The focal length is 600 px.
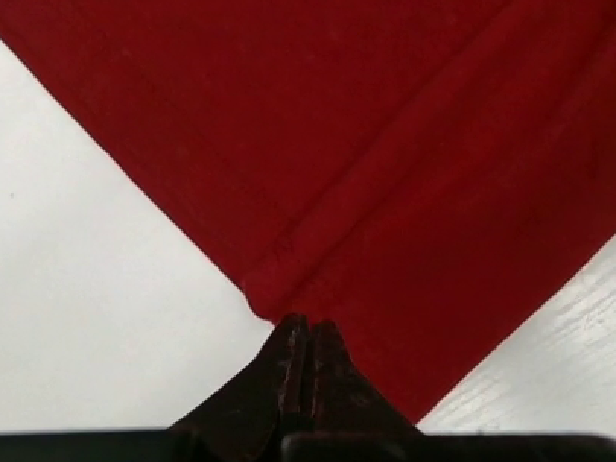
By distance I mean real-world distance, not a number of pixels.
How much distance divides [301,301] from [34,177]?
4.89 inches

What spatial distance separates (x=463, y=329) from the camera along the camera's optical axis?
0.688 feet

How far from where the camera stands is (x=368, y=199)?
211 mm

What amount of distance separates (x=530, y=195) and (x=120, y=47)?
6.31 inches

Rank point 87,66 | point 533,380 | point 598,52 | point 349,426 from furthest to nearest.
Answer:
1. point 87,66
2. point 533,380
3. point 598,52
4. point 349,426

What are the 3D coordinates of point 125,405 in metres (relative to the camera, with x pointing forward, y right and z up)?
(0.257, -0.079, -0.075)

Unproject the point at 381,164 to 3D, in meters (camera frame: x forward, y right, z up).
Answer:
(0.208, 0.026, 0.023)

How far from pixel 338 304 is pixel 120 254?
3.66 inches

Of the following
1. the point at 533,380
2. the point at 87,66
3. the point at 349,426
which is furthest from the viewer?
the point at 87,66

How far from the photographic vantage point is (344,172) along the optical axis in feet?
0.700

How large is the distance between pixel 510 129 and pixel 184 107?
11.8 cm

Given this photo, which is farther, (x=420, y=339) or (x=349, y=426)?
(x=420, y=339)

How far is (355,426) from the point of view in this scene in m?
0.078

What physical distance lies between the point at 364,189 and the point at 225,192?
54 mm

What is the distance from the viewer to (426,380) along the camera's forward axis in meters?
0.216

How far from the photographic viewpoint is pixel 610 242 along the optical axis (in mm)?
195

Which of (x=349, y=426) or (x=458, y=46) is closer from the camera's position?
(x=349, y=426)

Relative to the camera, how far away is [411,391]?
218 mm

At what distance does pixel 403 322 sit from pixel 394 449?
18.6cm

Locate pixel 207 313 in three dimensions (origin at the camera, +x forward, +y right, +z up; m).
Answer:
(0.240, -0.040, -0.033)

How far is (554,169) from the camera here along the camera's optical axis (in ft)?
0.636

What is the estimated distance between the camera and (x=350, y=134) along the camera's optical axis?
0.696 ft

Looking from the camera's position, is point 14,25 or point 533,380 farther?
point 14,25
